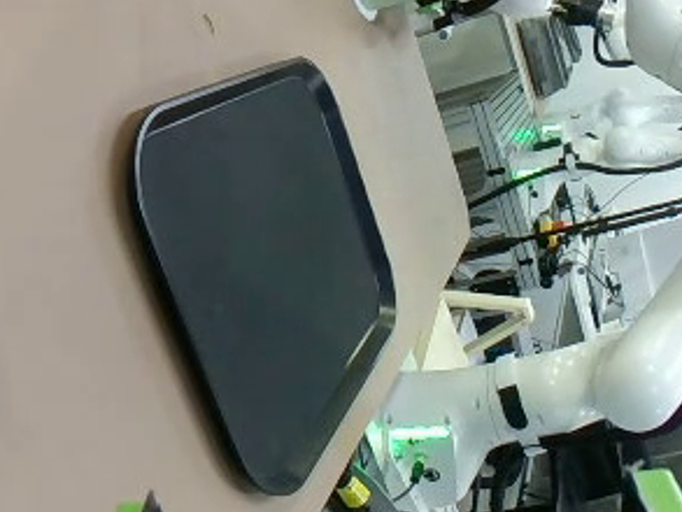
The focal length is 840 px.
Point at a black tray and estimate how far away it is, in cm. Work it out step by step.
Pixel: (266, 257)
Edges: (210, 89), (329, 437)
Size in pixels = sqrt((329 - 210)**2 + (437 - 89)**2) = 368 px
Physical size ~ 26.3 cm
Depth = focal length * physical size / size in pixels = 840 * 26.3 / 368 = 60.0 cm
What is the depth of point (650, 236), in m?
2.57
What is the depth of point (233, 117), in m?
0.60
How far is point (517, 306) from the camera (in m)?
1.85
